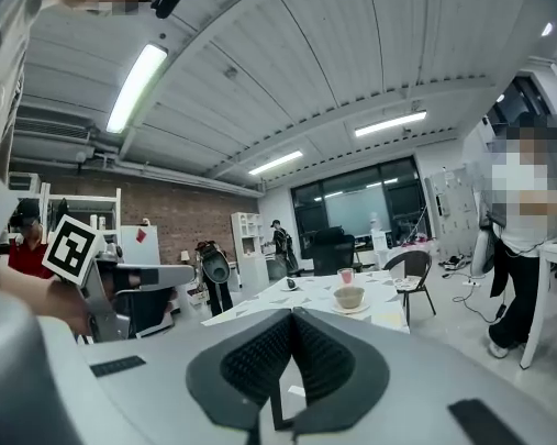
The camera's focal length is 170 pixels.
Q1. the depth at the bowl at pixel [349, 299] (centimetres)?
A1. 52 cm

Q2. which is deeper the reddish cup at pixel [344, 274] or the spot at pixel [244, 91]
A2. The spot at pixel [244, 91]

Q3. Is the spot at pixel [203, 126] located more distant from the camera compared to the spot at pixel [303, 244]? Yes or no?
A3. No

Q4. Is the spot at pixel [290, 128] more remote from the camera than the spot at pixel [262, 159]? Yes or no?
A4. No

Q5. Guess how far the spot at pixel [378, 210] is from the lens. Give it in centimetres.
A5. 386 cm

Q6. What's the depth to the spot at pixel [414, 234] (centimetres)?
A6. 333 cm

